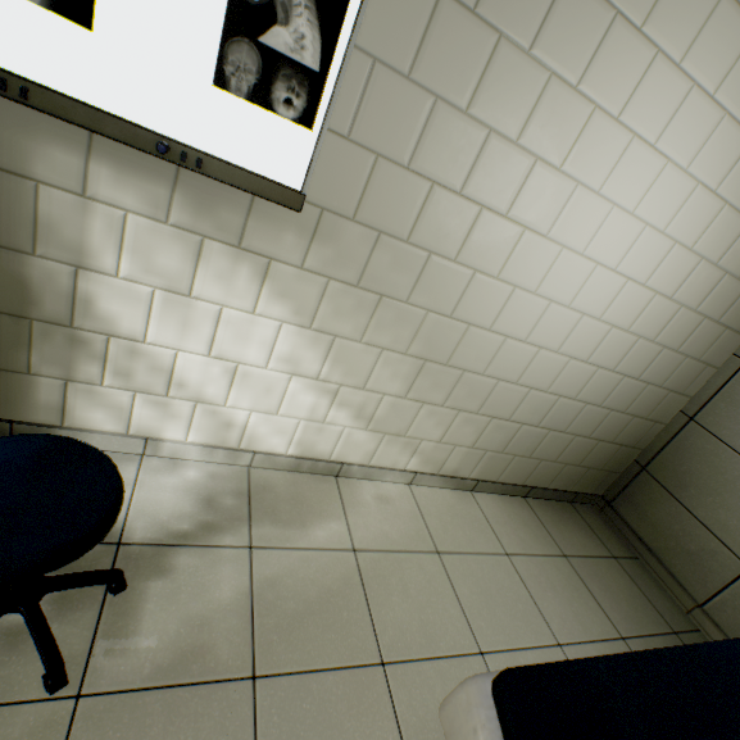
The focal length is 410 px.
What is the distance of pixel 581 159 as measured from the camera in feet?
5.70

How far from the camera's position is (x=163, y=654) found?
133 cm

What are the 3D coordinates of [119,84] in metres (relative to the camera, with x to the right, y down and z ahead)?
(-0.70, -0.80, 1.17)

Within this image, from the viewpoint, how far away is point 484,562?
2.27m

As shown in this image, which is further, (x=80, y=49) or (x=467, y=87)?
(x=467, y=87)

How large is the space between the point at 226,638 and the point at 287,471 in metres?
0.90

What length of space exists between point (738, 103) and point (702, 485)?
7.28 feet

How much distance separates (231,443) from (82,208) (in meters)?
1.17

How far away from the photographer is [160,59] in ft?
3.82

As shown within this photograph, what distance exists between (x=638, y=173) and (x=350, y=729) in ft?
8.13

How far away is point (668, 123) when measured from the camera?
5.74 feet

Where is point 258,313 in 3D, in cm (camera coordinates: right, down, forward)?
(-47, -24, 174)

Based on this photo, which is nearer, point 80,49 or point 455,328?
point 80,49

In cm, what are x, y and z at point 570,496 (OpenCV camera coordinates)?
(155, 99, 316)

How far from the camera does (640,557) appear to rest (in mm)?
2922

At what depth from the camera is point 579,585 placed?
2424 millimetres

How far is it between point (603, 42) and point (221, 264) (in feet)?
5.36

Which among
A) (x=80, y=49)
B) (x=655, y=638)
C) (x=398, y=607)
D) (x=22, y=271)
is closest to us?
(x=80, y=49)

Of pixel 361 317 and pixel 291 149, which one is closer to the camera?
pixel 291 149

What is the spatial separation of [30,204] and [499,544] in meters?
2.70

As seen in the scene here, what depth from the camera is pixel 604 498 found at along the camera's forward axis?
10.7 ft

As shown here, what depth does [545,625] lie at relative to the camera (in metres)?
2.07

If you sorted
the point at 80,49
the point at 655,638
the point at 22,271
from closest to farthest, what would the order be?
the point at 80,49
the point at 22,271
the point at 655,638
